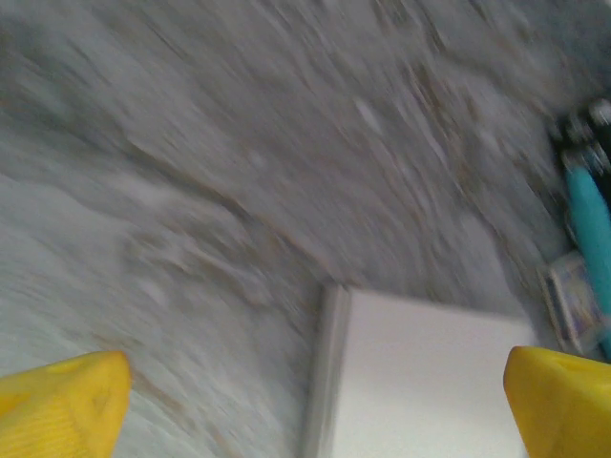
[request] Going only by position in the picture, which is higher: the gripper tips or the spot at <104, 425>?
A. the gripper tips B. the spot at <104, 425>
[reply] A.
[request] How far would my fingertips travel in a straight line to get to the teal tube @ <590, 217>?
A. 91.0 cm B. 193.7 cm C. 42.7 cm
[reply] C.
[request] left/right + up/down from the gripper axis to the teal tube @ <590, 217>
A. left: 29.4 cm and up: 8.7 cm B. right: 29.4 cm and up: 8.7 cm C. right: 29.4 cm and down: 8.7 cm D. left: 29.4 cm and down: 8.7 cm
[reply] C.
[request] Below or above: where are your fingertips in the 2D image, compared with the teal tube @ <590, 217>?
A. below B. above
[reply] A.
